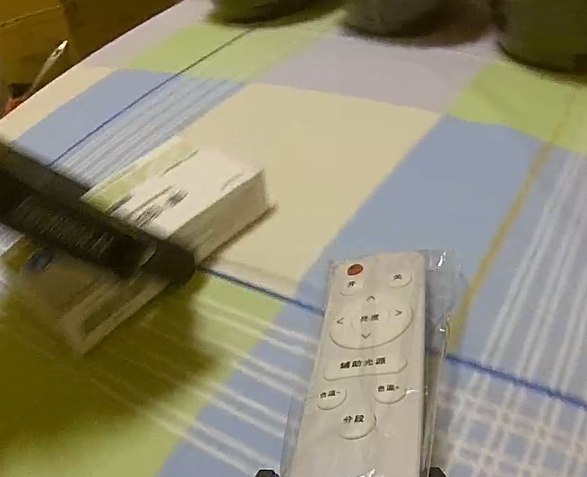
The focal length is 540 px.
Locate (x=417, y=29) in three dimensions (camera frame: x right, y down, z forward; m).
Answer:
(0.099, -0.180, 0.439)

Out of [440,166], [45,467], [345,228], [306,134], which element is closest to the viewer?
[45,467]

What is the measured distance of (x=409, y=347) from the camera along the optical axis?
0.160 m

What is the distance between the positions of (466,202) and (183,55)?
0.304m

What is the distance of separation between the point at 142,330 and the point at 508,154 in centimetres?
21.9

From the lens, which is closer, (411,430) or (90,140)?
(411,430)

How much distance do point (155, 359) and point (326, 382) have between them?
94 mm

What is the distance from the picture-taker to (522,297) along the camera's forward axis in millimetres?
221

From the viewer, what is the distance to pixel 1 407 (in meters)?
0.213

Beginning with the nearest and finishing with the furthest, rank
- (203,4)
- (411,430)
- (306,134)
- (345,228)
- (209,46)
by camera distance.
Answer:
1. (411,430)
2. (345,228)
3. (306,134)
4. (209,46)
5. (203,4)

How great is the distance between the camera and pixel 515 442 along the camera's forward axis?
17.2 centimetres

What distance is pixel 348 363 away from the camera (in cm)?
16.0

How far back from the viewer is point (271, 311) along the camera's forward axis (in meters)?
0.233

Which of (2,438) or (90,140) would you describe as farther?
(90,140)

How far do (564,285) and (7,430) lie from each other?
250mm

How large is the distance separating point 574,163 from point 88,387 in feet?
0.916

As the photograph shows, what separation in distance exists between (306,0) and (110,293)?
398 millimetres

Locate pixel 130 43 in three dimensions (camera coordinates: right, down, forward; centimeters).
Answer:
(-16.4, -20.1, 51.9)

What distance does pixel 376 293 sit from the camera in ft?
0.596

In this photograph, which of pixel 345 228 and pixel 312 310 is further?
pixel 345 228

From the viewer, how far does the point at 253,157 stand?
32.4 centimetres

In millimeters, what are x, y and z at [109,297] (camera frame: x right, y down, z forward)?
(-79, 23, 228)

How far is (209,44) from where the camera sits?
48.0cm
